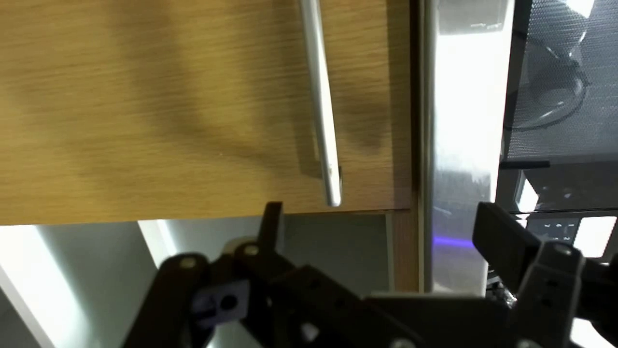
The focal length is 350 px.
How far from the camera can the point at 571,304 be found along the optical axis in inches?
3.33

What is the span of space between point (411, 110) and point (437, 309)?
0.494 feet

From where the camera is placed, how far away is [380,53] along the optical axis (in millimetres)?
200

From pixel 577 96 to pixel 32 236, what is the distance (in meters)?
0.610

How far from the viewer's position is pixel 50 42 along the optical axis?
0.727ft

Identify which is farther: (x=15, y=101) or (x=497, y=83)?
(x=15, y=101)

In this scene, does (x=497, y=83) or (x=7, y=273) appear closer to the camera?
(x=497, y=83)

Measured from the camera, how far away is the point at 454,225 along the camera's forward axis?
21.3 cm

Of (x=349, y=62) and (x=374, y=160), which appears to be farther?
(x=374, y=160)

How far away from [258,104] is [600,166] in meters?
0.394

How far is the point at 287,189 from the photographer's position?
0.248 m

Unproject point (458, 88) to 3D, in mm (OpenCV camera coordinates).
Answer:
(74, -43, 177)

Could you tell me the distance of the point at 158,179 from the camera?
0.848ft

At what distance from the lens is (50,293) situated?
43.0 cm

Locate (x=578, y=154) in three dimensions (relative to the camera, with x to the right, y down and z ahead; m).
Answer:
(0.292, -0.023, 0.389)

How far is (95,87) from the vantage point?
0.760 feet

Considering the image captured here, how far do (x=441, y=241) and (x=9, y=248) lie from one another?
0.446 meters

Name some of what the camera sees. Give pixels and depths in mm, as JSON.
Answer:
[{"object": "door", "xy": [169, 106], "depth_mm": 231}]
